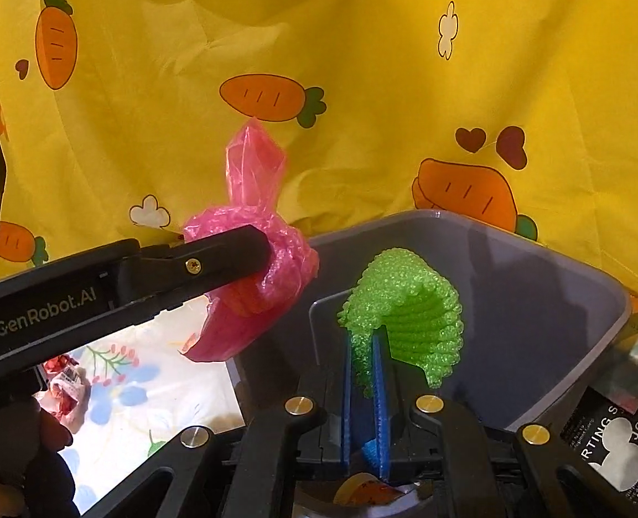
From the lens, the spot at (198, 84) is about 469 millimetres away.
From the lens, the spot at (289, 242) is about 144 millimetres away.
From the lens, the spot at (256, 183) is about 166 millimetres away.
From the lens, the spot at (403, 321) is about 127 millimetres away.
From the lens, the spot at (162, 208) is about 475 millimetres away.
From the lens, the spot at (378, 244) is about 327 millimetres away.
